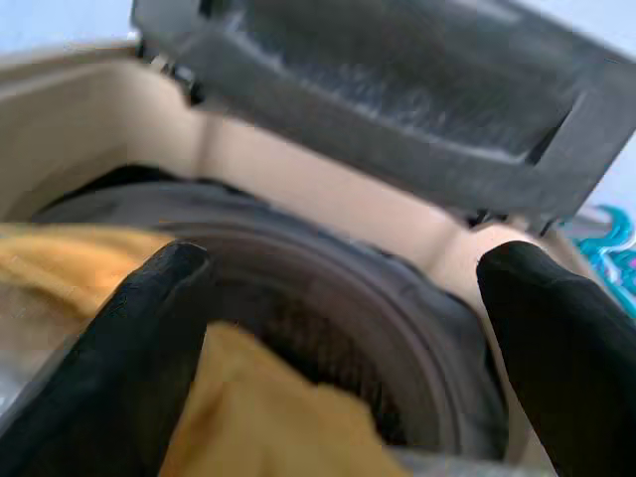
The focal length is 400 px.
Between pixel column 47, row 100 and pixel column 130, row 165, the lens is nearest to pixel column 47, row 100.
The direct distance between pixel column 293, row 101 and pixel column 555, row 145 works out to 0.228 m.
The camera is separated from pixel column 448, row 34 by 0.329 m.
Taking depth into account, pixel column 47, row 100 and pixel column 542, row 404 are 0.319 m apart.
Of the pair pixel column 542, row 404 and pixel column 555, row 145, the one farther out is pixel column 555, row 145.
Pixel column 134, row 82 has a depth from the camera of 0.351 m.
